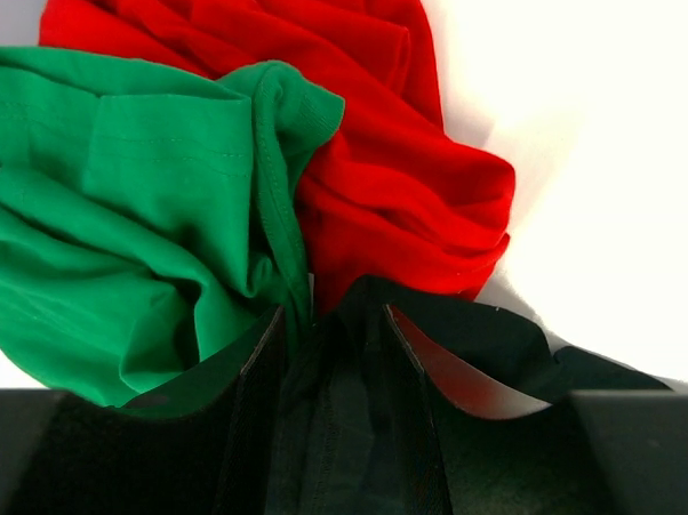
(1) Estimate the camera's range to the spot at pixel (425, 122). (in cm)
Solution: 18.0
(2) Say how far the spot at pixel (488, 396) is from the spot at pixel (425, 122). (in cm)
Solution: 13.0
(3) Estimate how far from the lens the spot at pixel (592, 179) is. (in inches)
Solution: 7.4
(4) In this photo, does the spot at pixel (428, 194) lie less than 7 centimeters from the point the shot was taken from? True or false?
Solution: False
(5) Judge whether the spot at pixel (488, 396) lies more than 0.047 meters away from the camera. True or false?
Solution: True
